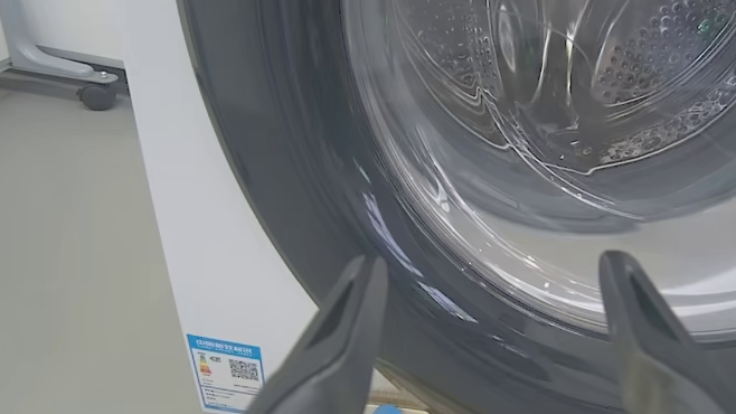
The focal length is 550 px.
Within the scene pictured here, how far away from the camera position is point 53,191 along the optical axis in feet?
3.108

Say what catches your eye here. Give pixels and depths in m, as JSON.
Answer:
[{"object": "blue label sticker", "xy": [227, 360], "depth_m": 0.525}, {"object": "washing machine", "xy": [211, 229], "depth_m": 0.447}]

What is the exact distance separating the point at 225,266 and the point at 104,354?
30.6 centimetres

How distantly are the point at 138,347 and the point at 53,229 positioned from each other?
0.285 meters

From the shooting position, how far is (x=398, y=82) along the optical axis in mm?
369

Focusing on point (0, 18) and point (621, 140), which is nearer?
point (621, 140)

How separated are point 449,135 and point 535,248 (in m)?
0.107

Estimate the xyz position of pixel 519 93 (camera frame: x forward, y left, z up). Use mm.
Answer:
(379, -108, 80)

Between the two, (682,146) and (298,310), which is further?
(298,310)

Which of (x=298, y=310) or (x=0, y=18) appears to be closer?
(x=298, y=310)

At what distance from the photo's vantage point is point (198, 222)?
17.54 inches

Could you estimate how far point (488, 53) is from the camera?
0.370m

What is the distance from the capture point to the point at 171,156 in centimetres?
41.9

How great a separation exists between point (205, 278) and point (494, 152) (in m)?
0.254

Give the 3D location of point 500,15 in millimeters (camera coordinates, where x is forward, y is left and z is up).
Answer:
(356, -88, 127)

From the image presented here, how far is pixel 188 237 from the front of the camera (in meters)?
0.457

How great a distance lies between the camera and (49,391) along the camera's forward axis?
63.6 cm

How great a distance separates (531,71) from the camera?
1.212ft
